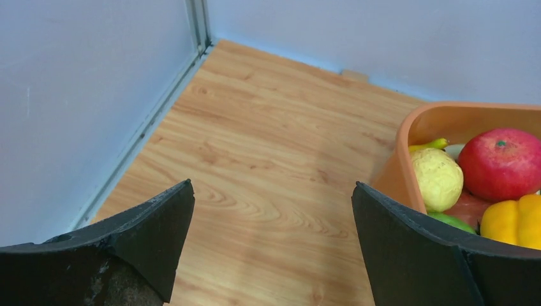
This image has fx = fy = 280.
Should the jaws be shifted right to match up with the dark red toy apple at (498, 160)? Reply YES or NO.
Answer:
YES.
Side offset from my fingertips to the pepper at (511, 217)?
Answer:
8.7 inches to the right.
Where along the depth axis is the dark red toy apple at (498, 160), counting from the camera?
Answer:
About 10.7 inches.
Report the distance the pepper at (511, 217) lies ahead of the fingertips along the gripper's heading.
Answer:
About 1.4 inches.
